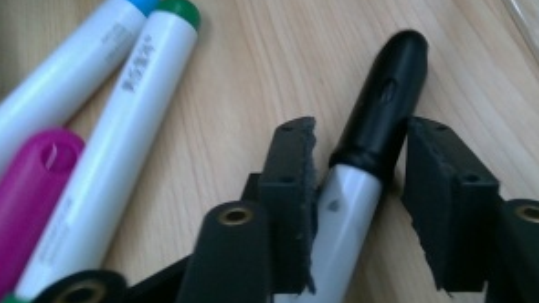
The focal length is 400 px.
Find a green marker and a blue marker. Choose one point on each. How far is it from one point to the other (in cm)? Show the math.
Green marker: at (112, 130), depth: about 10.2 cm
Blue marker: at (57, 75), depth: about 10.9 cm
Difference across the image: about 2.4 cm
Depth difference = 10.9 - 10.2 = 0.7 cm
Total distance = sqrt(difference across the image^2 + depth difference^2) = sqrt(2.4^2 + 0.7^2) = 2.5 cm
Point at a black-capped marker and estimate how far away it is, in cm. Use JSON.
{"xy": [382, 99], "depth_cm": 9.4}
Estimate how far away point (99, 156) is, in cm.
9.9
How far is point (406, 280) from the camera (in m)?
0.101
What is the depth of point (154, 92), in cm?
10.8
